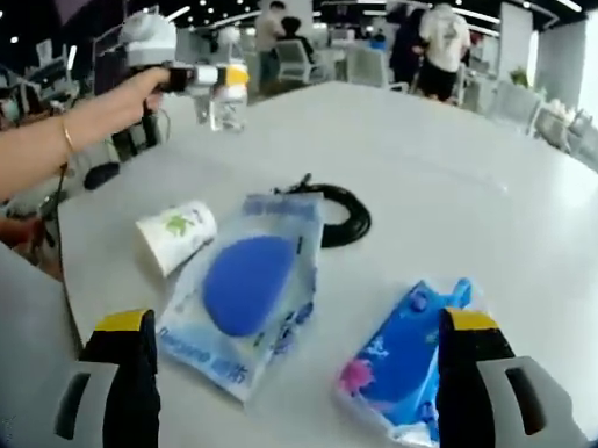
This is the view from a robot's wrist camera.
pixel (x=181, y=84) depth estimate (centimeters): 24.3
pixel (x=473, y=199) camera range (centimeters): 31.6
closer one (pixel (x=325, y=306), pixel (x=419, y=84)): pixel (x=325, y=306)
camera range to pixel (x=189, y=196) (centimeters): 34.9
pixel (x=289, y=52) z-depth (centimeters): 234.9
sensor-to-pixel (x=360, y=121) distance (centimeters): 56.5
